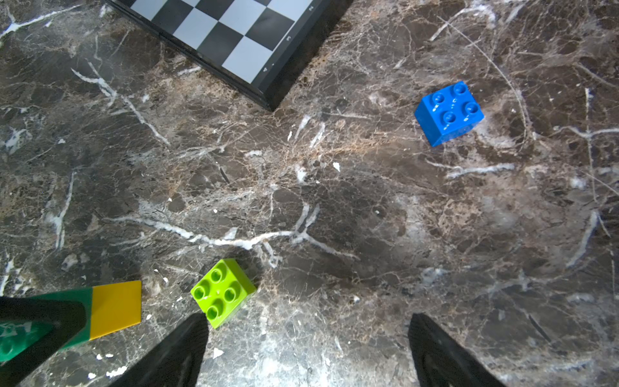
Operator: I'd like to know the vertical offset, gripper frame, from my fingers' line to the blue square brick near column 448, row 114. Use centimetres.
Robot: up by 6.8
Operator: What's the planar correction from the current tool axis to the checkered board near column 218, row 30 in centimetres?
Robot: left by 8.0; up by 12.6
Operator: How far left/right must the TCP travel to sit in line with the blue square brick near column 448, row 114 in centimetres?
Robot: right by 10.2
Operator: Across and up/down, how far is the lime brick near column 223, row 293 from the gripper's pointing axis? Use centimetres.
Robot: left by 5.9; down by 3.6
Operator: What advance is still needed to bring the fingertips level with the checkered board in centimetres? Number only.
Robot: 17.2
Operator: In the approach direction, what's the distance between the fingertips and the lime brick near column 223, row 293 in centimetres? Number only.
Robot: 4.6
